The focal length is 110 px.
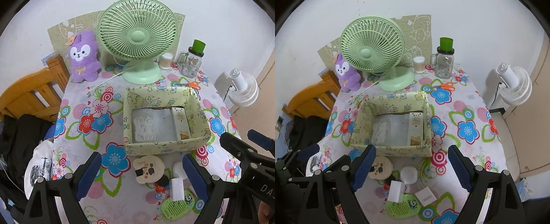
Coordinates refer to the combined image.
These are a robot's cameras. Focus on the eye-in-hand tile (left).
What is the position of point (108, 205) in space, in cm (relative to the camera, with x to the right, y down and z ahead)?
(-7.9, 23.8, 20.4)

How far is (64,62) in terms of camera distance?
0.428 meters

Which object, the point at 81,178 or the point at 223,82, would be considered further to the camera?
the point at 223,82

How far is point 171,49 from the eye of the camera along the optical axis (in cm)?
49.3

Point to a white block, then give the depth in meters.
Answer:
(178,189), 0.194 meters

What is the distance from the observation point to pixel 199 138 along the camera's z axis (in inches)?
8.24

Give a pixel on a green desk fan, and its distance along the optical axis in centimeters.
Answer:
[139, 37], 23.8 centimeters

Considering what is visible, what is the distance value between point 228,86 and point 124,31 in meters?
1.076

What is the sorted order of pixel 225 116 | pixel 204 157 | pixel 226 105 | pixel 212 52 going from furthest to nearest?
pixel 226 105
pixel 212 52
pixel 225 116
pixel 204 157

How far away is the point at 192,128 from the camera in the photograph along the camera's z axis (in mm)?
287

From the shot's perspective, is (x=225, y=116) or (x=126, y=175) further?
(x=225, y=116)

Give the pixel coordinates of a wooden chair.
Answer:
(30, 97)

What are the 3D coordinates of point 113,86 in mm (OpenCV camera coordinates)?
(-96, -104, 432)

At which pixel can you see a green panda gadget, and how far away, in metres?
(177, 206), 0.198 metres

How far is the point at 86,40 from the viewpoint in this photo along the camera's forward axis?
0.340m

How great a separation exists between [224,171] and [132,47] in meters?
0.480

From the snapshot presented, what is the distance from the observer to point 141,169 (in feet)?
0.839

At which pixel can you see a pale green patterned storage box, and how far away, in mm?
(165, 149), 229 mm

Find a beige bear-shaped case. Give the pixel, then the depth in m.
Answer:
(149, 169), 0.254 m

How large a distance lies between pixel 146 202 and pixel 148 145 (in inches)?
6.52

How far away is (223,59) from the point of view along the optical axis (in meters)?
0.545

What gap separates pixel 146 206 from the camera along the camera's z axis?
0.675 ft

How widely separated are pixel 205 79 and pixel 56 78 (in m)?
0.775
